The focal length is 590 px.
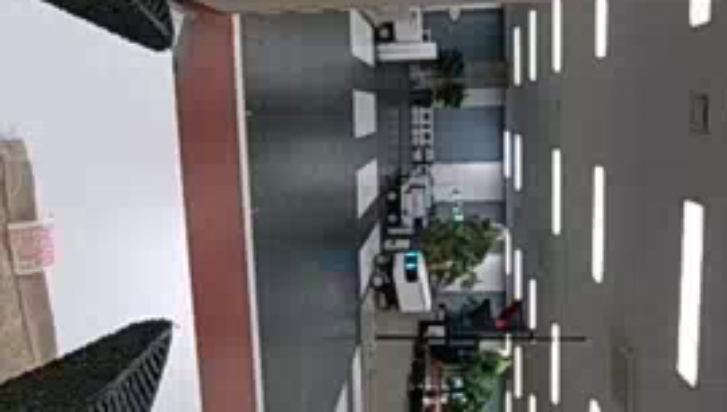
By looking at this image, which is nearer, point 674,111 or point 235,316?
point 235,316

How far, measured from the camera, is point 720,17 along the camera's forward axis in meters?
3.340

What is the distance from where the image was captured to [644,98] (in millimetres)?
4710

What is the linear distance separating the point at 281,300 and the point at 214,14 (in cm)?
180.9

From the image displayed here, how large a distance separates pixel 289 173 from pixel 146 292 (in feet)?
11.564

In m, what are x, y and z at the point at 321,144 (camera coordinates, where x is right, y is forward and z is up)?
(-0.343, 4.927, 0.523)

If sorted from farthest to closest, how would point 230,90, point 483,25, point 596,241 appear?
point 483,25, point 596,241, point 230,90

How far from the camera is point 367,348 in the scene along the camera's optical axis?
674.4 centimetres

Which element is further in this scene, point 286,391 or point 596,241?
point 596,241

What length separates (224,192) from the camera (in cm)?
283.8

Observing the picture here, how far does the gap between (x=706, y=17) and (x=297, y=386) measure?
3592mm

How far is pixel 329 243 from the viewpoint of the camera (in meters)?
5.181

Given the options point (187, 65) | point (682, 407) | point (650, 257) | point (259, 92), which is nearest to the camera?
point (187, 65)

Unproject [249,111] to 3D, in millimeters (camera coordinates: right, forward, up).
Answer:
(-618, 3203, 515)

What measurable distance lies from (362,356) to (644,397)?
2.960 metres

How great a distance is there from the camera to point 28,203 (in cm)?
30.8

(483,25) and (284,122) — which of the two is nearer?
(284,122)

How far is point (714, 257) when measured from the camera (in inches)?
138.59

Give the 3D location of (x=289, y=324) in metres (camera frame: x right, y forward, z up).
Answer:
(-0.479, 3.898, -0.776)

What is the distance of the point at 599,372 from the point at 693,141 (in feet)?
11.376

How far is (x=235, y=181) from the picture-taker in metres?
2.970

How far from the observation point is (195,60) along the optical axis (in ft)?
8.215

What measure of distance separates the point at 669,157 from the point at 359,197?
344.1 centimetres
